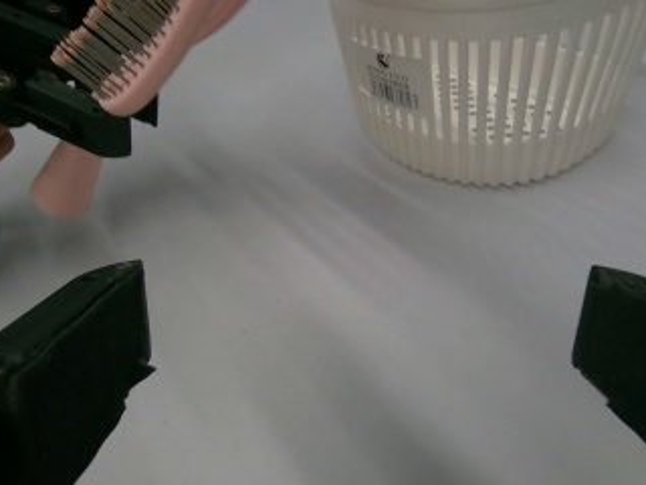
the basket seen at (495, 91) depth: 18.5 centimetres.
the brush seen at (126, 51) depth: 15.1 centimetres.
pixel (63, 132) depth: 18.1 centimetres.
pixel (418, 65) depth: 18.8 centimetres.
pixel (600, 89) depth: 18.9 centimetres.
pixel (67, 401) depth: 6.3 centimetres.
